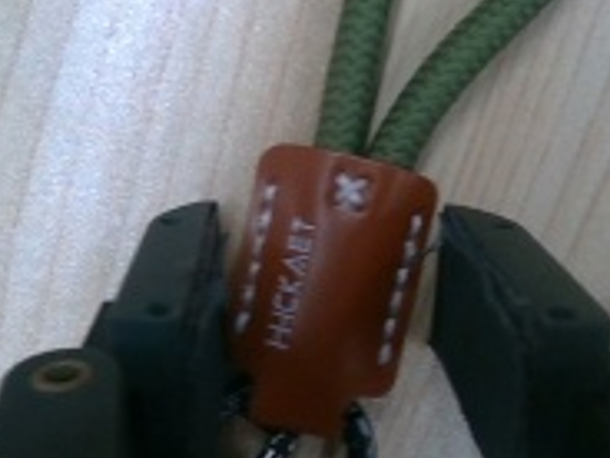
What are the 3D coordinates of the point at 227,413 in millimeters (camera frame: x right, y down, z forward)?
(-12, 27, 106)

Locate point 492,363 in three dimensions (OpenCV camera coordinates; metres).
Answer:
(0.021, 0.015, 0.081)

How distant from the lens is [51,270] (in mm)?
110

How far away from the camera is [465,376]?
8.9 centimetres

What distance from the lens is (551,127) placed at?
4.44 inches

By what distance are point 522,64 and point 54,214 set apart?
0.075 meters

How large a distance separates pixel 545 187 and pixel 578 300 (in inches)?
1.58

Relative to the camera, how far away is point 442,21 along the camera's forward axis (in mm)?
112

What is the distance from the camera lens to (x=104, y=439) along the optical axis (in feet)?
0.207

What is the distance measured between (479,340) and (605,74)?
53mm

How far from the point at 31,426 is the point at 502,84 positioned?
8.3 centimetres

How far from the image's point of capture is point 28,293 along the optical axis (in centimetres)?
11.0

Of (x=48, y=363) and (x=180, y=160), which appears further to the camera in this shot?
(x=180, y=160)

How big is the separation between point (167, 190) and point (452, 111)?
4.5 centimetres

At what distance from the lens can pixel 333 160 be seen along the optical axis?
0.100 meters

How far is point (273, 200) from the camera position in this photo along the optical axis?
0.101 meters

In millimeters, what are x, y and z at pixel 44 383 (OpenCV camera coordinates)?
(-26, 16, 71)

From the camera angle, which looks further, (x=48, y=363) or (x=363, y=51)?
(x=363, y=51)

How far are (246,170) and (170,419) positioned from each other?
46 millimetres

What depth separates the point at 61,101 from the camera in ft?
0.358
